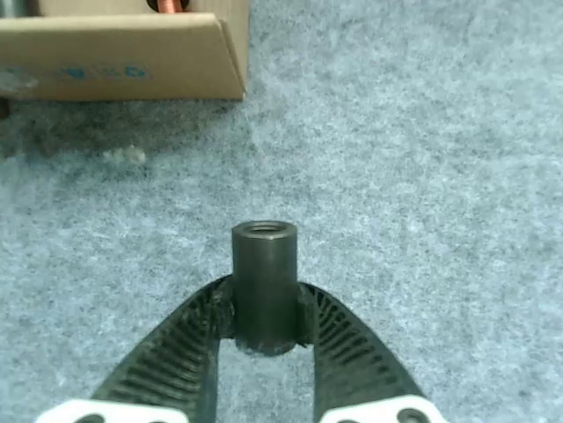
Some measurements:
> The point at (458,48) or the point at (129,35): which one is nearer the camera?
It looks like the point at (129,35) is nearer.
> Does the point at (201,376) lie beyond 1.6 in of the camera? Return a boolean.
True
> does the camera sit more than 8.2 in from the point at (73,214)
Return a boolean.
False
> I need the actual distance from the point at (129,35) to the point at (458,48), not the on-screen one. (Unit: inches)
~5 in
